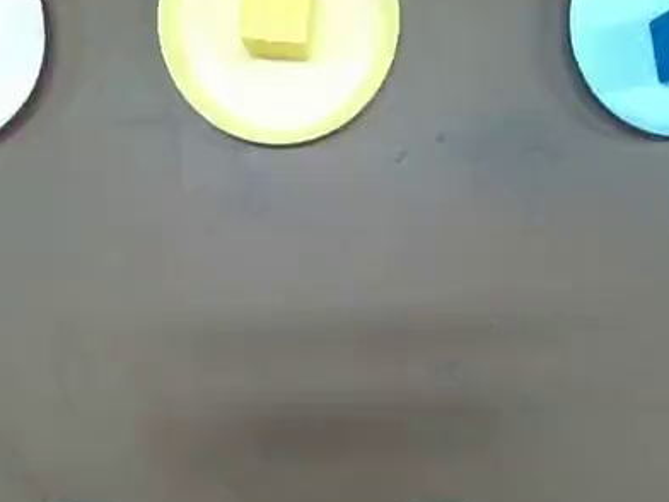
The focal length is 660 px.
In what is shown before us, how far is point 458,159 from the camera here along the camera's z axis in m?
0.548

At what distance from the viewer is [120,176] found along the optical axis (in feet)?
1.778

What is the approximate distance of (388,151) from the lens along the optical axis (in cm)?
54.6

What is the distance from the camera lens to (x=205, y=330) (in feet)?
1.811

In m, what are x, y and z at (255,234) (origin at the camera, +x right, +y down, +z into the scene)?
(-0.066, -0.013, 0.548)

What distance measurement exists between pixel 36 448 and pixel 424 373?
34.5cm

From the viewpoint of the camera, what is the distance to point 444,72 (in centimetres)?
54.3

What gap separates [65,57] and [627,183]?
46.5cm

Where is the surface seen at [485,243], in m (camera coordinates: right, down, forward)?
(0.124, -0.005, 0.553)

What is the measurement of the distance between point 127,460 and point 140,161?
10.15 inches

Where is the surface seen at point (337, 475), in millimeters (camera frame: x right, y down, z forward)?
(2, 197, 564)

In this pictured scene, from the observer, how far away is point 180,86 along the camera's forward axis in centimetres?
51.9

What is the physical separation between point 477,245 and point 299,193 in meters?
0.152

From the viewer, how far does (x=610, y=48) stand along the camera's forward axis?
0.542 meters

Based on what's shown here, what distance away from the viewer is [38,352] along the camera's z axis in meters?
0.550

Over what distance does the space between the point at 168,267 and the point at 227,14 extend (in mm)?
206

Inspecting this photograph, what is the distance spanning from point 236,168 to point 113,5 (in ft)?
0.520

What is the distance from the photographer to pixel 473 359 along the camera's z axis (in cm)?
56.0
